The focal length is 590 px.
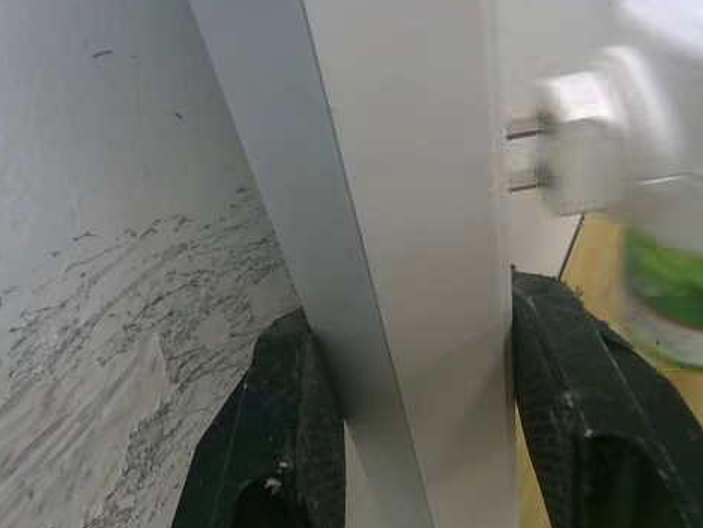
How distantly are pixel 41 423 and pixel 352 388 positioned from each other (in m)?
0.05

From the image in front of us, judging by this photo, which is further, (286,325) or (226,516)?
(286,325)

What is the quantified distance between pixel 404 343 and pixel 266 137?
0.109 ft

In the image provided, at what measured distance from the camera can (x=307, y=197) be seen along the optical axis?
72 mm

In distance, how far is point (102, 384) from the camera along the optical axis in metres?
0.09

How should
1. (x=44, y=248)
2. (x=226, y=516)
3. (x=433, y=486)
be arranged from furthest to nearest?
(x=433, y=486), (x=44, y=248), (x=226, y=516)

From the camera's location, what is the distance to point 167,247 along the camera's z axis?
97 millimetres

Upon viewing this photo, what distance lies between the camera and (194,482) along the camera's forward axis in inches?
2.59

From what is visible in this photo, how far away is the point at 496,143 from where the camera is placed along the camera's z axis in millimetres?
67

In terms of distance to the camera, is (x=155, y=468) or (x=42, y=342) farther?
(x=155, y=468)

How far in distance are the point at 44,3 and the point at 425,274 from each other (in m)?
0.06

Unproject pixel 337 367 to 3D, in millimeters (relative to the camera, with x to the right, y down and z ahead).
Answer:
(-2, 16, 90)

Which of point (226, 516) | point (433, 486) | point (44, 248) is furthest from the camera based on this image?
point (433, 486)

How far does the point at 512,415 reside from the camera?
89mm

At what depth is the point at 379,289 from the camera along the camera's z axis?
0.250 feet

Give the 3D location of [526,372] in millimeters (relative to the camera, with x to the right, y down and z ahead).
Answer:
(23, 14, 76)

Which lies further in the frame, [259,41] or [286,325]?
[286,325]

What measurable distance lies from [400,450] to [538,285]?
0.117ft

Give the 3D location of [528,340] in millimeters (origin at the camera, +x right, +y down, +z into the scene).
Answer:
(23, 10, 74)

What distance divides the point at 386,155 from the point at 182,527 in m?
0.05

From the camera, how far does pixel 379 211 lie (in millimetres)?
70

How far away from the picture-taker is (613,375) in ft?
0.21

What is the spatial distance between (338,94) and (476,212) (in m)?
0.02
